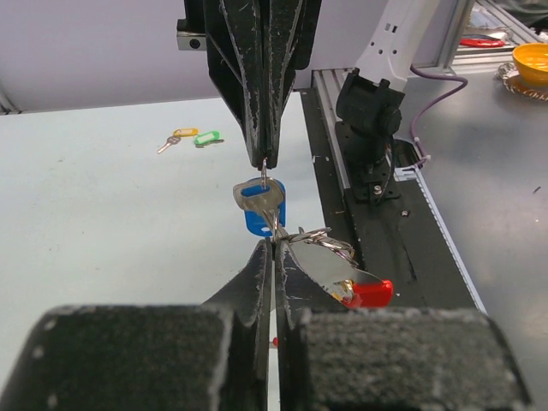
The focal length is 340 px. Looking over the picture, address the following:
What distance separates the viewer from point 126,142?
643mm

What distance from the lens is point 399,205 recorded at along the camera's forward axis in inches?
19.86

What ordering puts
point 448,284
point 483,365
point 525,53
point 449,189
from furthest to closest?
point 525,53
point 449,189
point 448,284
point 483,365

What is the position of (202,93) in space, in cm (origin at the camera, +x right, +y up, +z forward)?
(-17.8, 27.3, 79.6)

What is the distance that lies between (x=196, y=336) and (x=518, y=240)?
54.3 cm

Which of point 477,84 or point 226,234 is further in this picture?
point 477,84

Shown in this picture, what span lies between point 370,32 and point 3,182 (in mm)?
777

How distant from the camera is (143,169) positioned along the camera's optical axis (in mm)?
589

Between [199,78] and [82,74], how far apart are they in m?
0.259

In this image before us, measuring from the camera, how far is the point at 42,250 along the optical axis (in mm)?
486

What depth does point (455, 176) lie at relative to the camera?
0.540m

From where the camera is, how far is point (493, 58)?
2.573 ft

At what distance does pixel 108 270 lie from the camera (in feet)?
1.505

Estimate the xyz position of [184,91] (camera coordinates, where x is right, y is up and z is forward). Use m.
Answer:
(-0.218, 0.276, 0.787)

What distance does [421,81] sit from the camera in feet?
2.397

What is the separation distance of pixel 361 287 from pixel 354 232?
0.306 metres

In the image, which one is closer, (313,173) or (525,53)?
(313,173)
